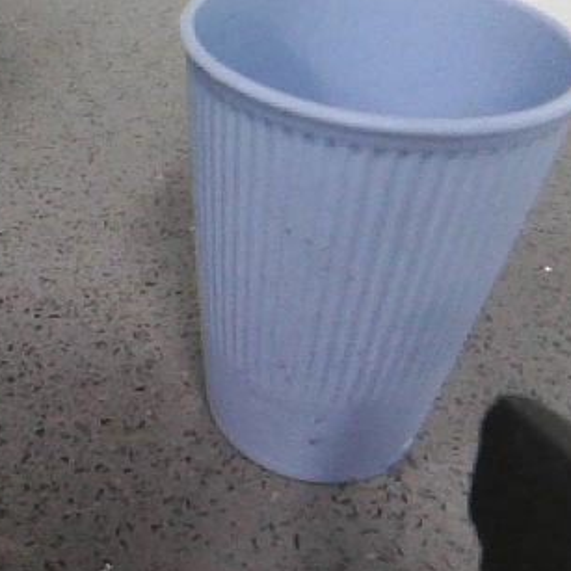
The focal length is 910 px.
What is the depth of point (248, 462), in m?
0.23
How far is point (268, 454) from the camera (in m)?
0.22
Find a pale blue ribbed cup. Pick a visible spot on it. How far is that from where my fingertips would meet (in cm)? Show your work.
Where the fingertips would meet: pixel (162, 464), depth ≈ 11.7 cm
Pale blue ribbed cup: pixel (462, 79), depth ≈ 21.0 cm
Forward = object depth - fingertip depth = 21.0 - 11.7 = 9.3 cm
Right of the fingertips ≈ 6.9 cm
Down from the fingertips ≈ -6.3 cm
Distance = √(forward² + right² + down²) = √(9.3² + 6.9² + (-6.3)²) = 13.2 cm
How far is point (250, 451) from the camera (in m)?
0.23
